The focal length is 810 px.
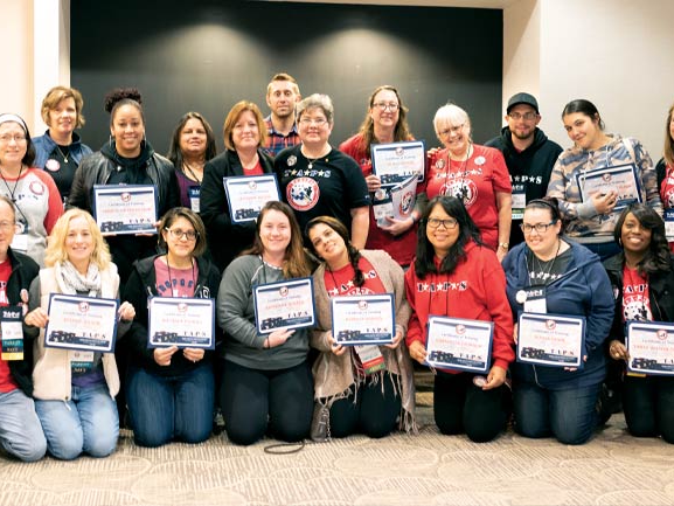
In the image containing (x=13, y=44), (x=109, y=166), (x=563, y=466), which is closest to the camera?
(x=563, y=466)

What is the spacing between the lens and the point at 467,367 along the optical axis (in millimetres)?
3958

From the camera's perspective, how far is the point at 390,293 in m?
3.98

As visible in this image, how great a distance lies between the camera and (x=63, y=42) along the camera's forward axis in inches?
222

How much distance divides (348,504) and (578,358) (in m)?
1.44

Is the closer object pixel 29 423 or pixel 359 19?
pixel 29 423

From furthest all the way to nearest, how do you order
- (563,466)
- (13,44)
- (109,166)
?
(13,44)
(109,166)
(563,466)

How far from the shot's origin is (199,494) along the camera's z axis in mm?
3208

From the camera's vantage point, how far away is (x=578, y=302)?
159 inches

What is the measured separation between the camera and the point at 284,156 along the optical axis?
4.49m

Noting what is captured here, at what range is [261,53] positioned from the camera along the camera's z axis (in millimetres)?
6081

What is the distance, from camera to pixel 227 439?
160 inches

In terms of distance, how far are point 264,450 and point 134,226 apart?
1.35m

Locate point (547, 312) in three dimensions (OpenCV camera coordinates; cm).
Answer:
(105, 30, 402)

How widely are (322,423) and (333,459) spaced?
0.36 metres

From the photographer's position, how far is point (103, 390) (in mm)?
3945

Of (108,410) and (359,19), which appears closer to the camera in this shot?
(108,410)

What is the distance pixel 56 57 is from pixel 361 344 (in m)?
3.05

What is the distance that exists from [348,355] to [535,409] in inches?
39.0

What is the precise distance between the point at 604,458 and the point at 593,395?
0.40 meters

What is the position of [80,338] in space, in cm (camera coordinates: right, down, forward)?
(-117, 39, 366)

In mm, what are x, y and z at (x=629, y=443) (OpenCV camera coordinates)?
(1472, 960, 4066)

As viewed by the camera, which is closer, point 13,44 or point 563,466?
point 563,466
